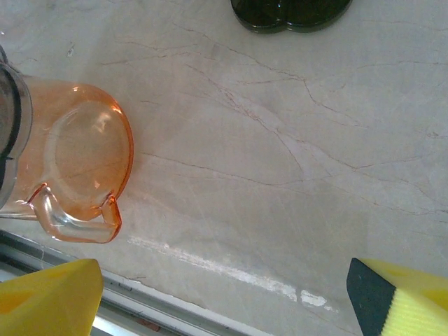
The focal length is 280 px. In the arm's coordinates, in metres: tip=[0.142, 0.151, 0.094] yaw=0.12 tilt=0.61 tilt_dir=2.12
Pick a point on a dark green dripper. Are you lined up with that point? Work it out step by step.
Dark green dripper: at (290, 14)
Where the gripper would land, going straight down: (262, 235)
Error right in the picture ≈ 0.023 m
Error up in the picture ≈ 0.133 m
Picture right, in the arm's axes = (cos(yaw), sin(yaw)) = (cos(0.12), sin(0.12)) = (0.993, 0.120)
Picture up, in the arm's axes = (-sin(yaw), cos(yaw)) = (-0.120, 0.993)
Move = error right × picture right + error up × picture up = 0.023 × (0.993, 0.120) + 0.133 × (-0.120, 0.993) = (0.007, 0.135) m
Target = tip + move = (0.142, 0.151) + (0.007, 0.135) = (0.149, 0.286) m
Length of the move = √(0.007² + 0.135²) = 0.135 m
Lined up (within 0.02 m)? 0.135 ≥ 0.02, so no
